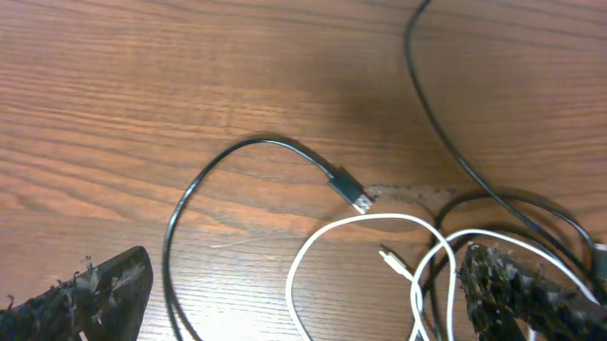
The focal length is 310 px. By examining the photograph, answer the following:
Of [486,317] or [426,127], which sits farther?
[426,127]

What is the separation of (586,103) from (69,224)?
472mm

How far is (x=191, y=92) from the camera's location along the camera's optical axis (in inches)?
11.25

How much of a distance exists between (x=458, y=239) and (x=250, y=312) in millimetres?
183

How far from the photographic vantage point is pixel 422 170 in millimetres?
267

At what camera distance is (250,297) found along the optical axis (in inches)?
10.06

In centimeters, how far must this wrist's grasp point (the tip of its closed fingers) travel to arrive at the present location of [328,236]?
17.0

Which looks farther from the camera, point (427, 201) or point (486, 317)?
point (427, 201)

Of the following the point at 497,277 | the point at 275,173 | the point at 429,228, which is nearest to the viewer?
the point at 497,277

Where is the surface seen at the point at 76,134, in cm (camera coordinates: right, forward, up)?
(-20.8, 28.3, 3.2)

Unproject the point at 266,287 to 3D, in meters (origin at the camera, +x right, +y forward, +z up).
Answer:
(-0.029, 0.256, -0.099)

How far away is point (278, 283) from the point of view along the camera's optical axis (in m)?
0.257

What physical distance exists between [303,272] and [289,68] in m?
0.183

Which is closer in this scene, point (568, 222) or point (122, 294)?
point (122, 294)

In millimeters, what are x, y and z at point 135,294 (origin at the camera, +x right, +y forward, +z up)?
(-46, 86, -35)

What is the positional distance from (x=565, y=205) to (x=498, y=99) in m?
0.105

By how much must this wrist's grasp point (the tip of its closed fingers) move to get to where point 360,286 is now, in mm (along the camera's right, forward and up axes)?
(50, 159, -62)

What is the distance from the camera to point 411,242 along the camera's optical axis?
0.258 metres

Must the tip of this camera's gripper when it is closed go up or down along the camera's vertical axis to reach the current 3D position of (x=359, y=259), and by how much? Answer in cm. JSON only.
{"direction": "down", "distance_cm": 4.1}

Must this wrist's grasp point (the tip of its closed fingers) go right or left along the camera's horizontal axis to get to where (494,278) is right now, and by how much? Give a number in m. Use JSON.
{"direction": "right", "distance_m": 0.048}

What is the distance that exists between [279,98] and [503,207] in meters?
0.216

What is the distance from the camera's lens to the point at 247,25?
29.5 cm

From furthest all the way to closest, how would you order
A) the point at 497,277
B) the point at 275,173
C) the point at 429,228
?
the point at 275,173 > the point at 429,228 > the point at 497,277

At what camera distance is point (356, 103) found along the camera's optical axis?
0.279 metres

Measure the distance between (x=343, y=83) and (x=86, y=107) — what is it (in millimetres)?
241

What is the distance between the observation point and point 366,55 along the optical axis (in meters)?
0.286

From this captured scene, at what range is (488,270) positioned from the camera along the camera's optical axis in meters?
0.077
